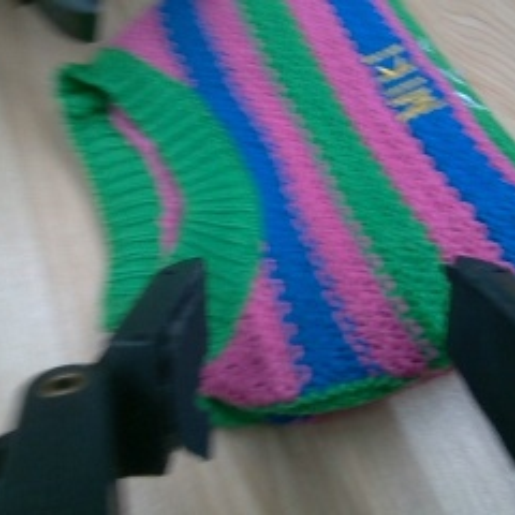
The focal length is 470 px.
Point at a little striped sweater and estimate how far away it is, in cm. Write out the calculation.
Location: (301, 157)
Edge pixels: (110, 270), (483, 106)
Apparent size = √((483 - 110)² + (270 - 106)²) = 407 px
True size ≈ 12.5 cm
Distance from the camera = focal length × true size / apparent size = 470 × 12.5 / 407 = 14.4 cm
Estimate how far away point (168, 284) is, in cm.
8.6
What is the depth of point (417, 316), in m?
0.118
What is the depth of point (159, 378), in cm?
6.8
